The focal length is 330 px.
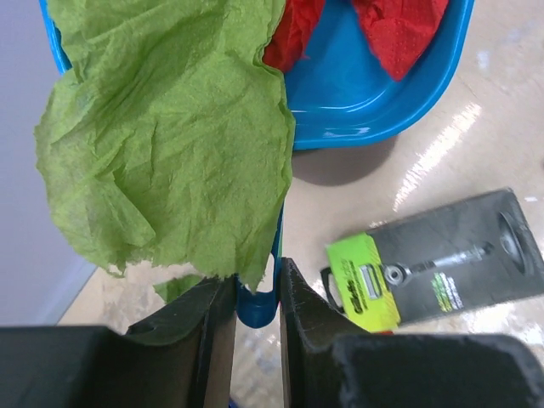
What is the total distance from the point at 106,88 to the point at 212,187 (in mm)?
34

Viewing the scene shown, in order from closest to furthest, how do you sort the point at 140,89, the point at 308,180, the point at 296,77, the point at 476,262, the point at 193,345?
the point at 193,345 → the point at 140,89 → the point at 296,77 → the point at 476,262 → the point at 308,180

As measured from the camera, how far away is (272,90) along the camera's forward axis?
86mm

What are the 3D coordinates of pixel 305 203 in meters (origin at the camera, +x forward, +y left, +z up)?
(0.411, -0.035, 0.004)

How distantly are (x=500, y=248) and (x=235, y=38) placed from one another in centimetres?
31.3

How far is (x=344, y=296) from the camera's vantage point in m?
0.338

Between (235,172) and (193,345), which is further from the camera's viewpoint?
(235,172)

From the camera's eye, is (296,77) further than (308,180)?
No

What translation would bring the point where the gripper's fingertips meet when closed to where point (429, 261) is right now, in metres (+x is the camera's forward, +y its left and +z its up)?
(0.168, -0.154, -0.028)

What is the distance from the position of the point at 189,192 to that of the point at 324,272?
11.58 inches

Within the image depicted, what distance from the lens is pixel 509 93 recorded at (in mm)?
352

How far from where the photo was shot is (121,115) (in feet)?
0.269

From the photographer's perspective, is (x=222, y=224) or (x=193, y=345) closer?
(x=193, y=345)

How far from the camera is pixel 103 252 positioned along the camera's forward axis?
79 millimetres

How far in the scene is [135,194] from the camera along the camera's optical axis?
8.3 cm

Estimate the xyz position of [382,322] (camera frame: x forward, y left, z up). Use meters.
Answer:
(0.324, -0.103, -0.114)

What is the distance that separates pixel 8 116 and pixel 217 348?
345mm

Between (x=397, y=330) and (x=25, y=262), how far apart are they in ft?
1.557

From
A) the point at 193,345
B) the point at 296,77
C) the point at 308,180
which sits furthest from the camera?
the point at 308,180

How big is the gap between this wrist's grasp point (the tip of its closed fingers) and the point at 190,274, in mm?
320

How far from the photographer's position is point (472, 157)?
0.358m

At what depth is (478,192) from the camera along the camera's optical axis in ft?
1.160

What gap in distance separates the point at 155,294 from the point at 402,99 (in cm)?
44.5

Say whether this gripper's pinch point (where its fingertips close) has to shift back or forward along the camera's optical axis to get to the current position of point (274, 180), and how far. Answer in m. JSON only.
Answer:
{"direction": "back", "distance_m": 0.056}

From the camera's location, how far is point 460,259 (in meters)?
0.308

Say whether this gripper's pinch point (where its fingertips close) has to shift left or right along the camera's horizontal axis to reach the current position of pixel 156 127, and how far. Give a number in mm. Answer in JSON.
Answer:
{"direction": "left", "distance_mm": 22}

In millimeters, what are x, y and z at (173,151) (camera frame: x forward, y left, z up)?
(85, 27, 14)
